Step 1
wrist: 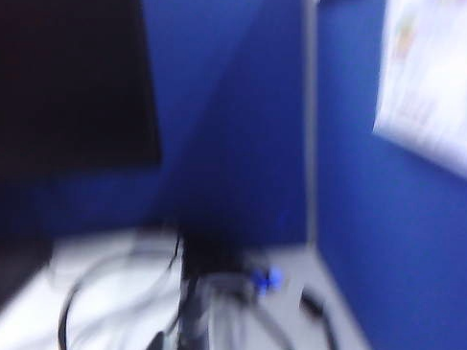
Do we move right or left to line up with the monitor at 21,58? Left.
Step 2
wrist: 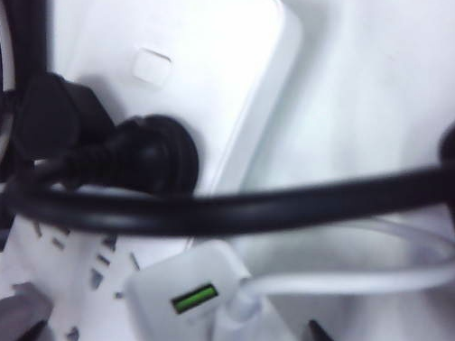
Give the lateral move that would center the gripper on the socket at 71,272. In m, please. My estimate is 0.050 metres to the left.
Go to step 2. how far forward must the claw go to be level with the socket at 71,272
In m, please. 0.055 metres along the approach axis.
